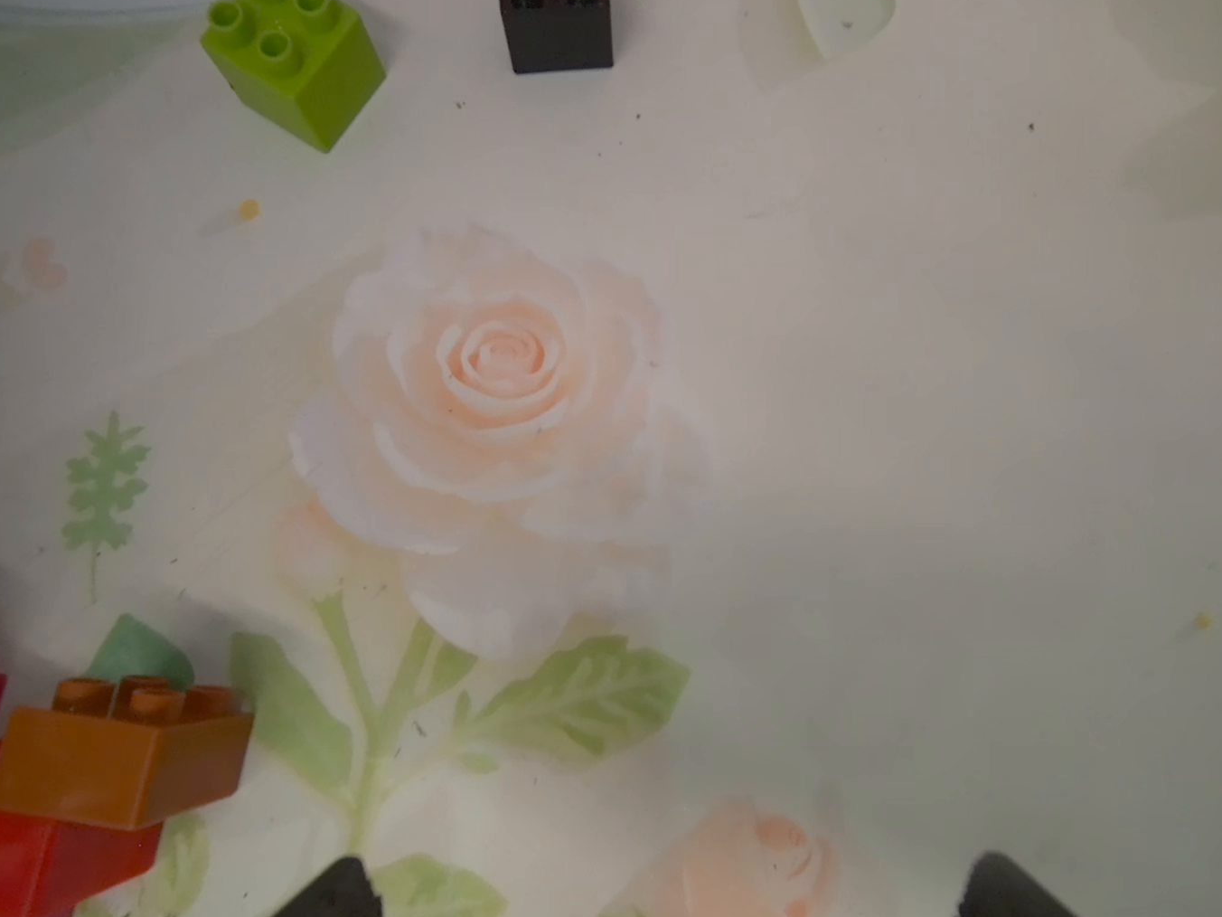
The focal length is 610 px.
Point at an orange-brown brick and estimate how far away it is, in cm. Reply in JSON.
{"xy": [117, 765], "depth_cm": 12.9}
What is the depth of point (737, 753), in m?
0.16
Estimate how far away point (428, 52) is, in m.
0.19
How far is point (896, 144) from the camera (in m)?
0.19
